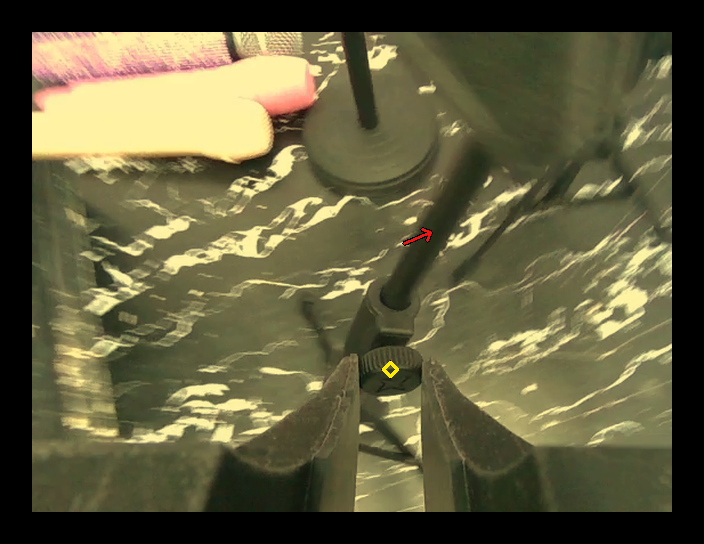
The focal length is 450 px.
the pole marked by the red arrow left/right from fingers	Right by 11 mm.
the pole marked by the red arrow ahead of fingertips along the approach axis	13 mm.
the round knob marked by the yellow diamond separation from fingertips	7 mm.
